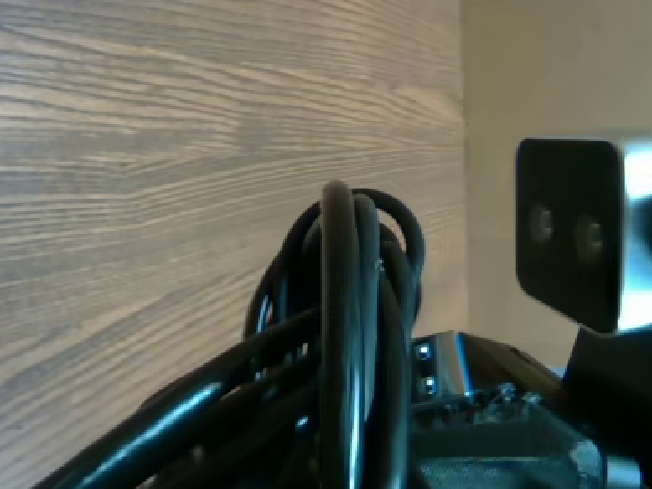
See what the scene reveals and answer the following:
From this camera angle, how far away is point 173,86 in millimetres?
383

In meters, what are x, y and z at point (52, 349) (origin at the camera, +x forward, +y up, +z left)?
(0.317, -0.060, 0.154)

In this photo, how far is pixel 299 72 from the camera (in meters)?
0.502

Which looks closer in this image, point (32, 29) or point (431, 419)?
point (431, 419)

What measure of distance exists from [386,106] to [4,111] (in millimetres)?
435

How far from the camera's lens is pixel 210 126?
41.2 centimetres

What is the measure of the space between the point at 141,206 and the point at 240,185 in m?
0.096

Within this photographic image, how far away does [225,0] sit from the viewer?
1.387 feet

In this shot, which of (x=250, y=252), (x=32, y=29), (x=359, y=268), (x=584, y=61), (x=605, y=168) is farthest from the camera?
(x=584, y=61)

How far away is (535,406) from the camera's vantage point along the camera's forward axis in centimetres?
11.6

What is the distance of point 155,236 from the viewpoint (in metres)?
0.374

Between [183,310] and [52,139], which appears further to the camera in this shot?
[183,310]

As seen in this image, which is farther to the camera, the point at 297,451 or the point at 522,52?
the point at 522,52

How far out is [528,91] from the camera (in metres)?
0.811

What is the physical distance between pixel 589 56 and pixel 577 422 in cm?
78.5

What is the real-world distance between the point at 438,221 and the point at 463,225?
111 millimetres

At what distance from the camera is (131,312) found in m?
0.359

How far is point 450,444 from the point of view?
0.332 feet

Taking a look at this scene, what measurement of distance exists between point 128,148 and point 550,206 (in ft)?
0.971

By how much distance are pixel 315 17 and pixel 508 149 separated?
0.442 m

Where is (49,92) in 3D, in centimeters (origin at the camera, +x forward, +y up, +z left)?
(31.3, 8.3, 15.2)

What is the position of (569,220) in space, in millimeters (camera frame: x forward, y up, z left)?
(117, 5, -54)

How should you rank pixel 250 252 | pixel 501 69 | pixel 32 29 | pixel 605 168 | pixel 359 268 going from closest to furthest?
pixel 359 268
pixel 605 168
pixel 32 29
pixel 250 252
pixel 501 69
